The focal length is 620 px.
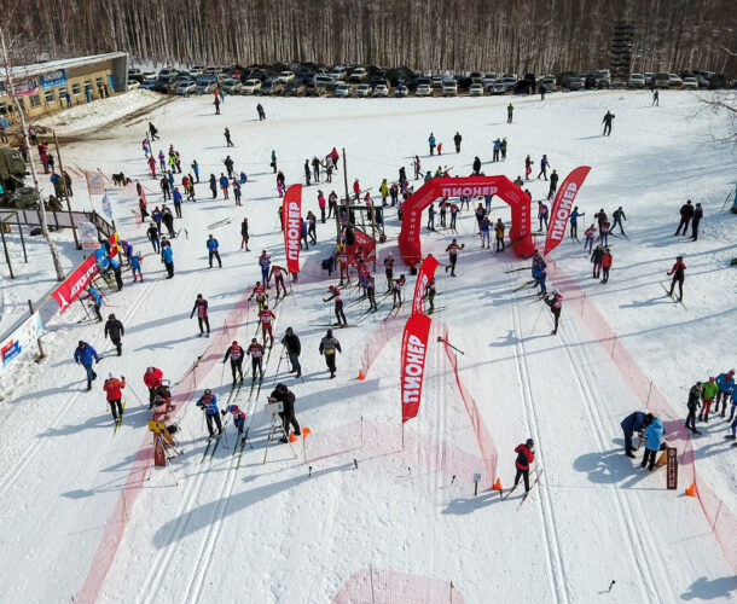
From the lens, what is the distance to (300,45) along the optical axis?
7888 centimetres

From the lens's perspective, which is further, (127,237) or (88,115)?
(88,115)

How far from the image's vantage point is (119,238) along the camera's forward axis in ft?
81.9

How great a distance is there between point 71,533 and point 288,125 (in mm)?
34982

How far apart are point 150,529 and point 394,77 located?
52501 mm

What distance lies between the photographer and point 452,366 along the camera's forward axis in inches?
615

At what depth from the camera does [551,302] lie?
16672 mm

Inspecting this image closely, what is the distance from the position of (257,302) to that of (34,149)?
28.0m

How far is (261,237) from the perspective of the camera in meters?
24.7

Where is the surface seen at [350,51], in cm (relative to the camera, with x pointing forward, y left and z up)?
(7894, 223, 3186)

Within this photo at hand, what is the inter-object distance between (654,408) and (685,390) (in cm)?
124

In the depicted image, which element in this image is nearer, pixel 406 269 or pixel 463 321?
pixel 463 321

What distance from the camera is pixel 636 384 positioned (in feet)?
48.1

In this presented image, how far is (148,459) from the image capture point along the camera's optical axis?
1277 cm

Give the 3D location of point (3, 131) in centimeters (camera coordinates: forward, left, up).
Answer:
(3856, 2269, 1061)

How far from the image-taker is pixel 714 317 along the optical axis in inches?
695

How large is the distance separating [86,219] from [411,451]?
1834 cm

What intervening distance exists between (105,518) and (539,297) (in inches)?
520

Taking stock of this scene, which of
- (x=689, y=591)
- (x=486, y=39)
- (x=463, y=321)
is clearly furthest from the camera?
(x=486, y=39)

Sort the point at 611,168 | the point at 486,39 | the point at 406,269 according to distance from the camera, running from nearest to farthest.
the point at 406,269 < the point at 611,168 < the point at 486,39

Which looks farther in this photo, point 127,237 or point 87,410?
point 127,237

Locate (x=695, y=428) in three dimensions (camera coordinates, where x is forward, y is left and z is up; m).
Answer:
(13.11, -6.90, -2.66)

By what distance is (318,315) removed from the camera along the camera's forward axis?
60.5 feet
